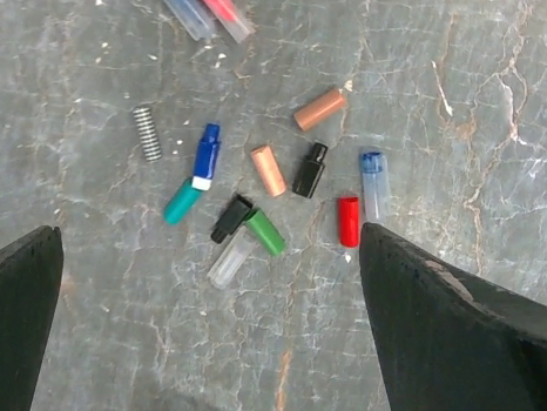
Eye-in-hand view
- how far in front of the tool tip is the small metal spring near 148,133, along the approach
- 143 mm
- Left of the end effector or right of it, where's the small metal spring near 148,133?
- left
